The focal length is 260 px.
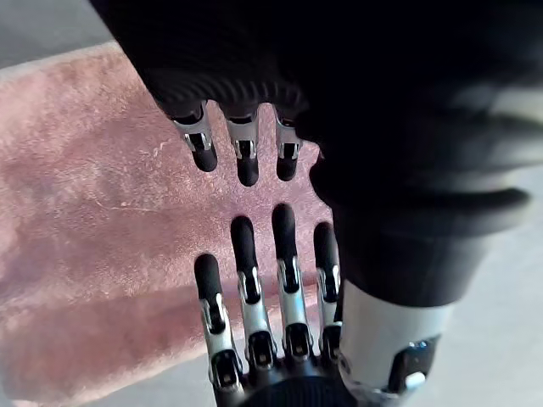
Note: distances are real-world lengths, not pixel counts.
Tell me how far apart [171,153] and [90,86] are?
0.083 meters

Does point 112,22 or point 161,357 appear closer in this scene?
point 112,22

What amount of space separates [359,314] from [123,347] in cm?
29.5

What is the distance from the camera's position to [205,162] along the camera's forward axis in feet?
0.558

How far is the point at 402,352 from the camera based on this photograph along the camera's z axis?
73 mm

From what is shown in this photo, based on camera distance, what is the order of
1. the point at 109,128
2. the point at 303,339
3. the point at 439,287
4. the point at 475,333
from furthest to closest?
the point at 475,333 → the point at 109,128 → the point at 303,339 → the point at 439,287

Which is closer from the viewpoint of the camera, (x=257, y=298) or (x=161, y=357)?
(x=257, y=298)

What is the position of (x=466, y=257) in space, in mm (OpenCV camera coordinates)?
(40, 10, 55)

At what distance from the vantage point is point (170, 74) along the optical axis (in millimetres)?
79

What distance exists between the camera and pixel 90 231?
25.5cm

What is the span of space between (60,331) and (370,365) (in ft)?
1.029

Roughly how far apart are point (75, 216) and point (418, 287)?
0.971 ft

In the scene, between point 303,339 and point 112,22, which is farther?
point 303,339

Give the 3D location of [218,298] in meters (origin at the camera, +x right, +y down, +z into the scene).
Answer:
(-0.033, 0.048, 0.145)

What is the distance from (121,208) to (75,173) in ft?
0.159

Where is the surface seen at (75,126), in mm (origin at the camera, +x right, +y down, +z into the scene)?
(-176, -75, 226)

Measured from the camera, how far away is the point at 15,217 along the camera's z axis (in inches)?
9.32

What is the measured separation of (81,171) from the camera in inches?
9.36

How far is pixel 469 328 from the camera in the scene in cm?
40.3

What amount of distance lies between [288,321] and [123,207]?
0.200 meters

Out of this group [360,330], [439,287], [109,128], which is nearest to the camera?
[439,287]

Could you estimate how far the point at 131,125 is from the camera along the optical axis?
23.5 cm

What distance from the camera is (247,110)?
12.8 cm
